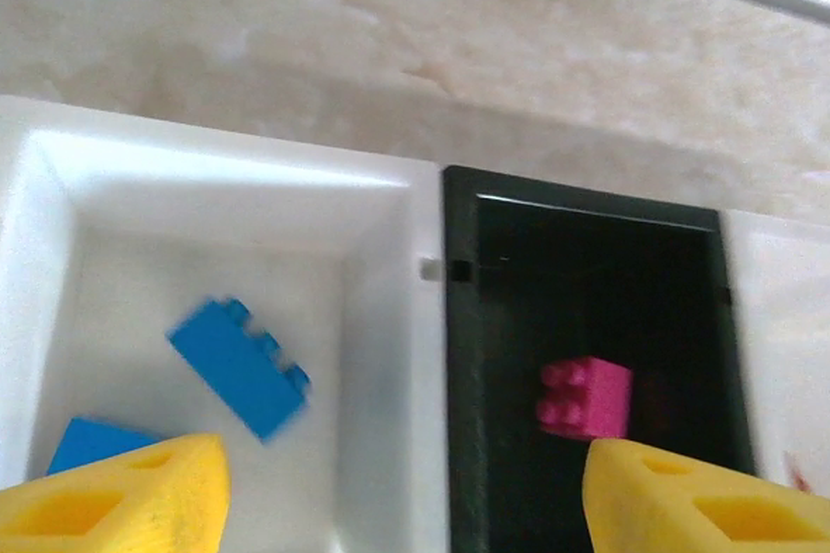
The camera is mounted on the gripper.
Right now, the white bin @ <107, 221> is six inches from the gripper tips.
Counting only the direction the gripper points, the pink brick @ <584, 406> is ahead of the jaw tips by four inches.
To center on the black container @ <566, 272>, the arm must translate right.
The off-center distance of the blue brick @ <238, 364> from the gripper centerline is two inches to the left.
The pink brick @ <584, 406> is positioned to the gripper's right.
